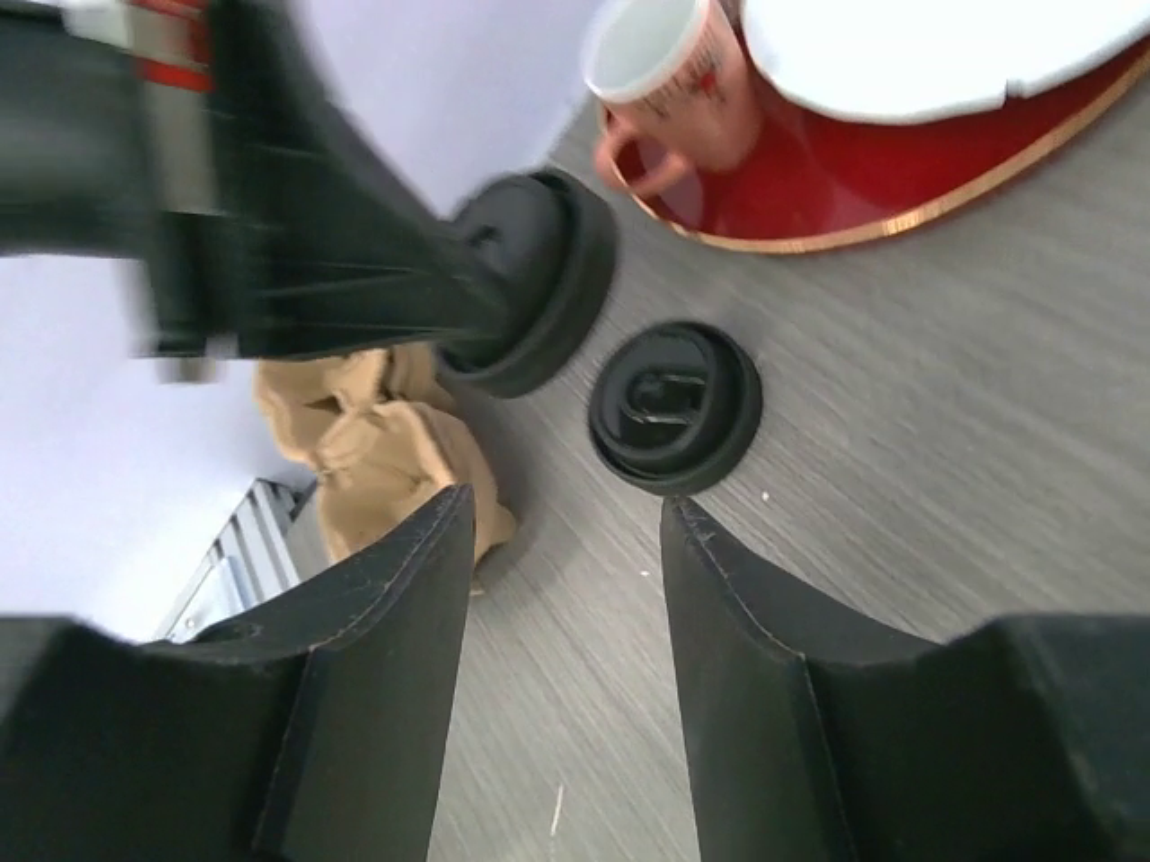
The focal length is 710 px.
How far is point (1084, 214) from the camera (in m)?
0.278
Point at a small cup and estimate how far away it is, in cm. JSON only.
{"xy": [665, 63], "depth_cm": 31.4}
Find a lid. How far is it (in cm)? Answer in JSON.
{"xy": [676, 399], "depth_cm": 33.6}
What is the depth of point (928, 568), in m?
0.278
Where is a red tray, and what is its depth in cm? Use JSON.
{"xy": [823, 184], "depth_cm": 35.0}
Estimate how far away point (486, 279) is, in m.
0.236
